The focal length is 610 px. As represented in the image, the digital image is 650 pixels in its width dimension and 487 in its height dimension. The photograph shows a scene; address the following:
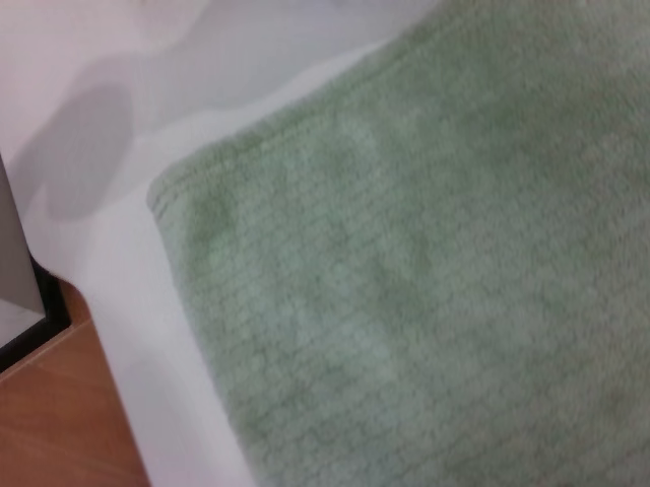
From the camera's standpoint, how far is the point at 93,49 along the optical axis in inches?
16.42

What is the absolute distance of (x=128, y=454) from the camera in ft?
4.05

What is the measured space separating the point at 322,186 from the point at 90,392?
116.6 centimetres

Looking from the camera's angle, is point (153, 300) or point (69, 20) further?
point (69, 20)

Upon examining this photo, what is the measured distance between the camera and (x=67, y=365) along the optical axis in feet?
4.40

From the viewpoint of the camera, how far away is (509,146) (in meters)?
0.29

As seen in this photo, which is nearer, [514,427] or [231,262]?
[514,427]

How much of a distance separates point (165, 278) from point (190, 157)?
6.6 centimetres

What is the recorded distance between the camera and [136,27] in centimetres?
41.1

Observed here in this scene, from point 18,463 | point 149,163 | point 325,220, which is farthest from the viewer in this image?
point 18,463

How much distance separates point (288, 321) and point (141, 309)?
0.303 feet

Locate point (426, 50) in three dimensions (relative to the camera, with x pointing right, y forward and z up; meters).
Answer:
(0.048, 0.318, 0.100)

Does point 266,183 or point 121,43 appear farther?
point 121,43

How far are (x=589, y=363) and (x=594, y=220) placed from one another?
6.1 cm

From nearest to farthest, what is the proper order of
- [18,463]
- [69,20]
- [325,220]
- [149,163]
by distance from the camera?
[325,220], [149,163], [69,20], [18,463]

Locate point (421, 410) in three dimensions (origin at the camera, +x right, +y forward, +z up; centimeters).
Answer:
(3.8, 25.7, -6.9)

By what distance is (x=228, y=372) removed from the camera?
0.29 metres

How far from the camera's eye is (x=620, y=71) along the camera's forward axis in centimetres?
28.4

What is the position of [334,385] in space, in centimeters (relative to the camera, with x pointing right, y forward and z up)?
(0.1, 26.9, -6.1)

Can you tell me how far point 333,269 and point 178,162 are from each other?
10.2cm

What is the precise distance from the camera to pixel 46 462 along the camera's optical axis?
1.29 meters

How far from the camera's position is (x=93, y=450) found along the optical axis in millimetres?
1262

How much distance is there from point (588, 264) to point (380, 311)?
9.0 centimetres
